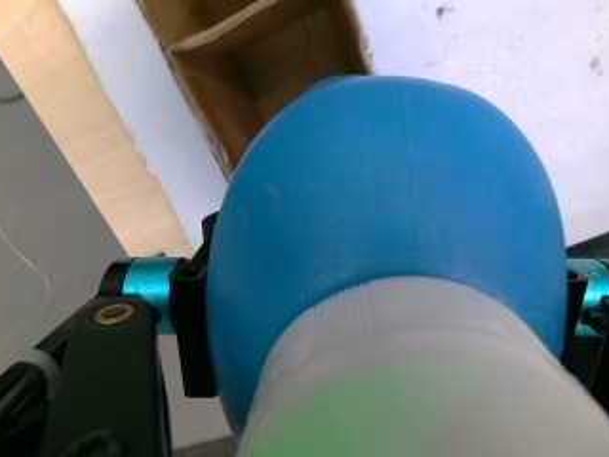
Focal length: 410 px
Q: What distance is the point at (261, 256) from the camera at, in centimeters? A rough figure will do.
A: 8 centimeters.
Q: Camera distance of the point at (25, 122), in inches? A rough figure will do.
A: 48 inches.
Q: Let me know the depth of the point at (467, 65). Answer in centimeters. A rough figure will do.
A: 35 centimeters.
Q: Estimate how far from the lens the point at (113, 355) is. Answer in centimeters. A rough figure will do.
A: 7 centimeters.
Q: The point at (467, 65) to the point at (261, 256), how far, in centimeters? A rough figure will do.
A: 34 centimeters.
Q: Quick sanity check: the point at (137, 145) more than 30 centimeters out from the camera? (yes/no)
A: Yes.
